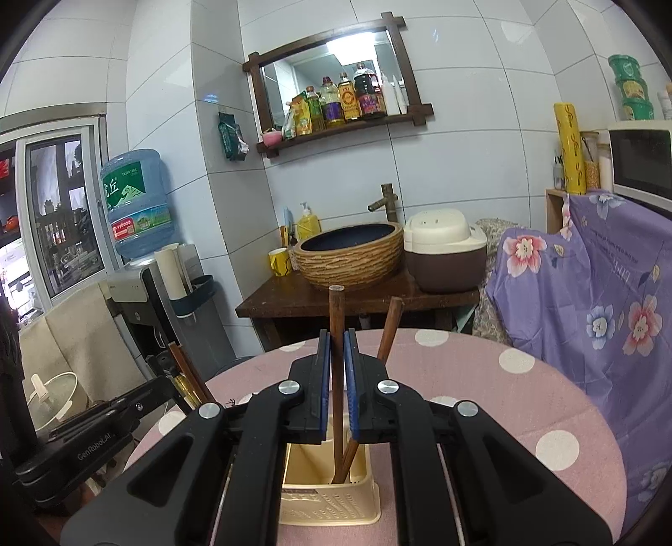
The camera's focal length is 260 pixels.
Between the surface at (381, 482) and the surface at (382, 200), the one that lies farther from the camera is the surface at (382, 200).
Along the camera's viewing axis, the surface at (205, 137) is 746 millimeters out.
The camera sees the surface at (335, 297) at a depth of 117 millimeters.
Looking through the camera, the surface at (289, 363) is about 516 millimeters away.
